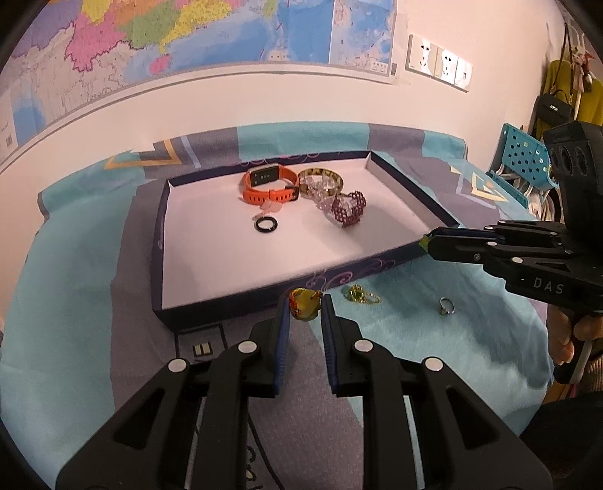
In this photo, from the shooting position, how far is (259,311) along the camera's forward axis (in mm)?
168

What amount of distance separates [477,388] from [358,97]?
0.474 metres

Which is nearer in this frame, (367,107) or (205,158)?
(205,158)

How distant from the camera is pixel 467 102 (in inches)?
17.30

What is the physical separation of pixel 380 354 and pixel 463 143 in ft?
2.310

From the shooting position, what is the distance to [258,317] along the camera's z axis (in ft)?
0.542

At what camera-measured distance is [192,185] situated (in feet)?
0.852

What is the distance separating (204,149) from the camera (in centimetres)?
33.1

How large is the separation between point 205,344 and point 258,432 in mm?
73

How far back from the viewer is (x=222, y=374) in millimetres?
63

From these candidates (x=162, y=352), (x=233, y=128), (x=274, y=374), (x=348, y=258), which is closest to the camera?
(x=274, y=374)

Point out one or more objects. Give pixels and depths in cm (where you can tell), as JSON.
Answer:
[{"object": "yellow-and-red ring", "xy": [305, 303]}, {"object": "navy tray", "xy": [264, 298], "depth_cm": 15.8}]

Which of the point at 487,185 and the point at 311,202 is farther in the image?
the point at 487,185

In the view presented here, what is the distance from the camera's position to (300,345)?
153 mm

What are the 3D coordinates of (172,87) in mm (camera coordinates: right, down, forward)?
(-203, -240, 255)

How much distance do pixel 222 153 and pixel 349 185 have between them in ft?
0.697

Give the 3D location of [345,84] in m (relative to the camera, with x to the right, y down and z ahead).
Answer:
(0.076, -0.291, 0.348)

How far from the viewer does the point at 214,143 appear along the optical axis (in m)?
0.330
